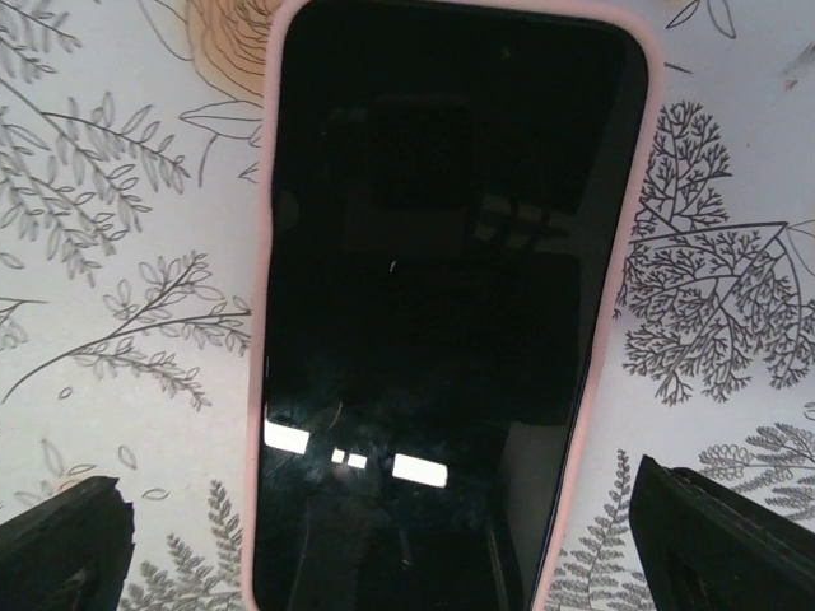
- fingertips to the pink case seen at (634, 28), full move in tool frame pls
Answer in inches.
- Right: 1.9 inches, up: 3.0 inches, forward: 2.1 inches.
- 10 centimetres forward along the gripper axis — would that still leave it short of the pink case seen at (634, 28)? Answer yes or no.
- No.
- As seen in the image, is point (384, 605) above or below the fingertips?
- Below.
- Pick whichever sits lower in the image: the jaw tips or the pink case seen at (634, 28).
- The jaw tips.
